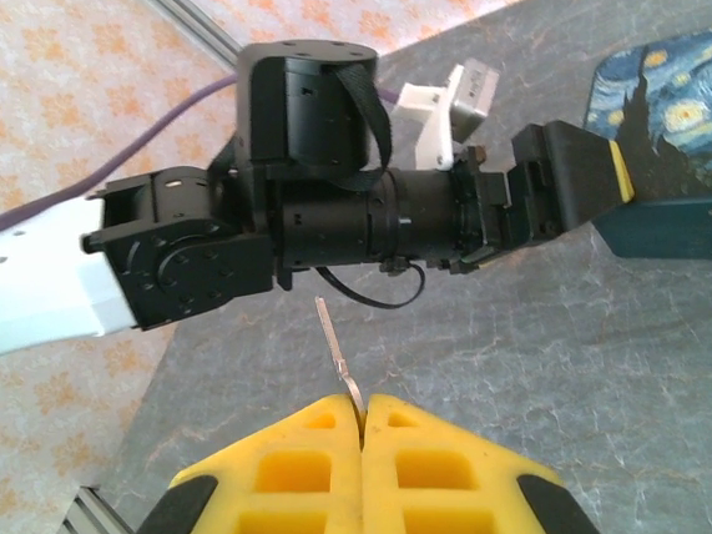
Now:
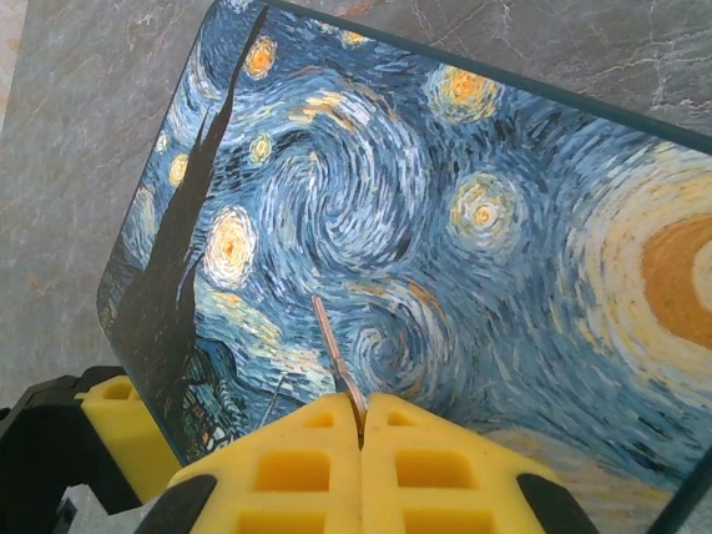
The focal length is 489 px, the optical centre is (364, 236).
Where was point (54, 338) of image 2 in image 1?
[260, 350]
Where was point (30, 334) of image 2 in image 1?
[236, 351]
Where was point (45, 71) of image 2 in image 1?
hidden
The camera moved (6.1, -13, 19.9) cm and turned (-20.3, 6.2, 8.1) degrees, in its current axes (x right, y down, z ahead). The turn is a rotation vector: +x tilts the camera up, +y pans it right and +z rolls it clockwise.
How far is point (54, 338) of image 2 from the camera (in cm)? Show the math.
Same point in image 1: (260, 350)
Lens distortion: small
Without the rotation = (260, 350) rotated by (20.3, -6.2, -8.1) degrees = (211, 193)
Disparity in x = 211 − 54 = 157 px
Pixels from centre = 211 − 364 = -153 px
Depth = (focal length × move right − pixels from centre × move ahead) / disparity = (489 × 6.1 − (-153) × 19.9) / 157 = (2982.9 − (-3044.7)) / 157 = 6027.6 / 157 = 38.4 cm
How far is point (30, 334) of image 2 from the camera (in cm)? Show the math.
Same point in image 1: (236, 351)
Lens distortion: small
Without the rotation = (236, 351) rotated by (20.3, -6.2, -8.1) degrees = (187, 198)
Disparity in x = 187 − 30 = 157 px
Pixels from centre = 187 − 364 = -177 px
Depth = (focal length × move right − pixels from centre × move ahead) / disparity = (489 × 6.1 − (-177) × 19.9) / 157 = (2982.9 − (-3522.3)) / 157 = 6505.2 / 157 = 41.4 cm
